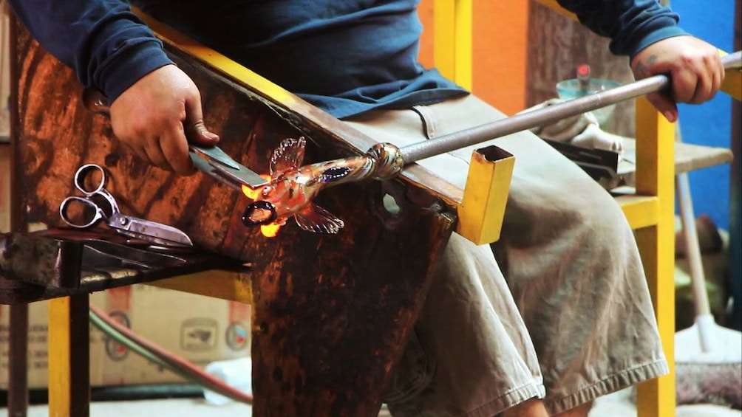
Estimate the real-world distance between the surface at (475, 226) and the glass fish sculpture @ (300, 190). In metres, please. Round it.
Just about 0.20 metres.
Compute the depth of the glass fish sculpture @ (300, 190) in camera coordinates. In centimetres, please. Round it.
The camera is 162 centimetres from the glass fish sculpture @ (300, 190).
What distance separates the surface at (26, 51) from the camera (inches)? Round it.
Looks like 79 inches.
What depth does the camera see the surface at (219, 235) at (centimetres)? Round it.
Roughly 187 centimetres.
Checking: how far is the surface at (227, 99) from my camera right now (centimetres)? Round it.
The surface at (227, 99) sits about 189 centimetres away.
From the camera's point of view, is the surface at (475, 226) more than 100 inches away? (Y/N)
N
